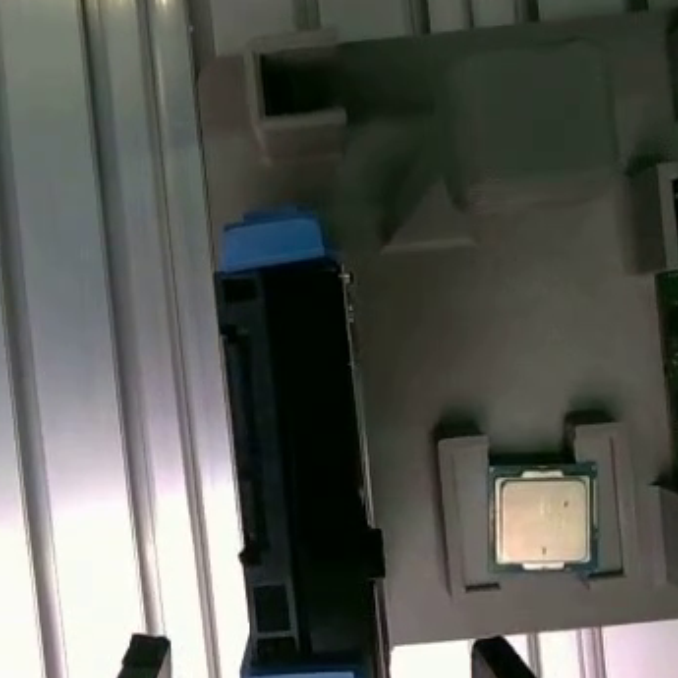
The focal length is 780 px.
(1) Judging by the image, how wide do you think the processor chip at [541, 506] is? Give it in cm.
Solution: around 3.6 centimetres
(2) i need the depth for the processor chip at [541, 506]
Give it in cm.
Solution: around 26.5 centimetres
